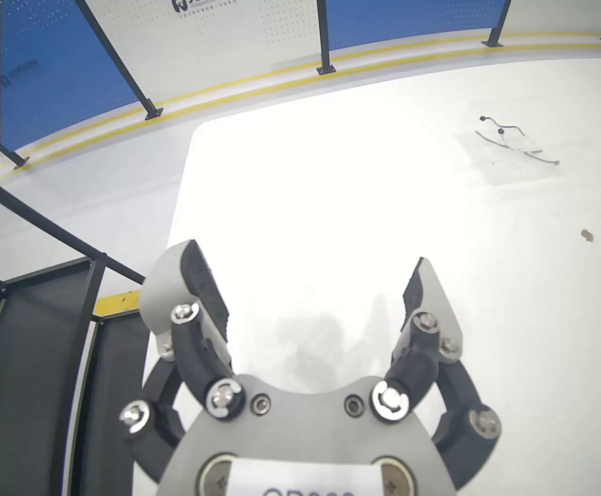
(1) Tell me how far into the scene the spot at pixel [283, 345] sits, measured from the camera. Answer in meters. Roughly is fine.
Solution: Approximately 0.17 meters
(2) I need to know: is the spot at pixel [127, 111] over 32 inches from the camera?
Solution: Yes
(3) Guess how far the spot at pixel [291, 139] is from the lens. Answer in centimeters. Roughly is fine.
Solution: Approximately 31 centimeters
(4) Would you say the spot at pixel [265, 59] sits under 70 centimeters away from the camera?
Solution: No
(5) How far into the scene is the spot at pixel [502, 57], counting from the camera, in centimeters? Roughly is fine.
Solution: Approximately 164 centimeters
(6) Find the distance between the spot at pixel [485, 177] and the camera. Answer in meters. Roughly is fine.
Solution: Approximately 0.23 meters
